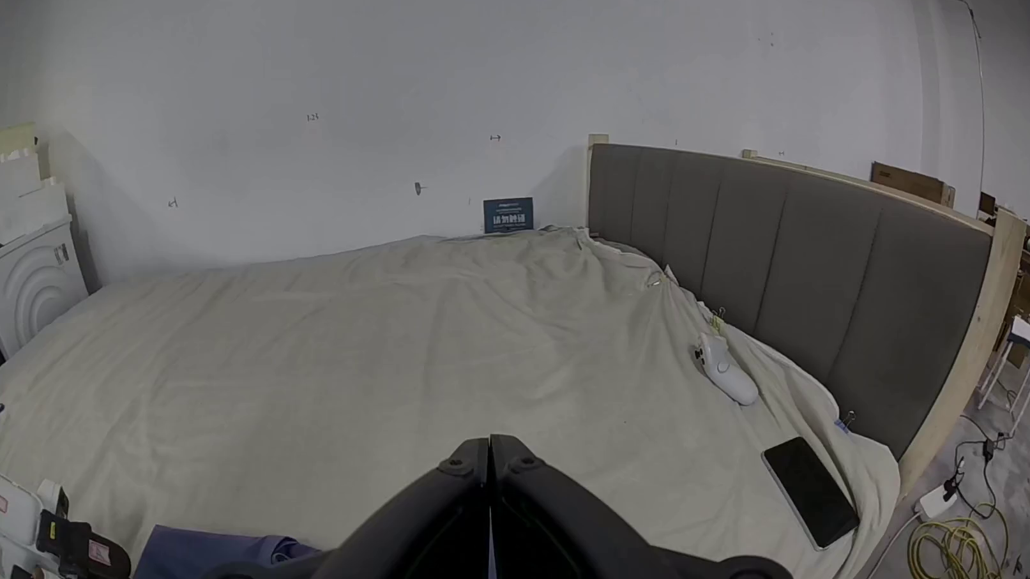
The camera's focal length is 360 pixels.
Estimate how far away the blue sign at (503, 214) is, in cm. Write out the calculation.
Real span ≈ 17.3 cm
Endpoints: (484, 216), (532, 213)
Span in the image = sqrt((532 - 484)^2 + (216 - 213)^2) = 48 px
Distance from the camera = focal length * real span / span in the image = 360 * 17.3 / 48 = 129.8 cm
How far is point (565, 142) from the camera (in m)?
1.20
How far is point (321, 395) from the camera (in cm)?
47.2
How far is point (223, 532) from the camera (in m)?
0.25
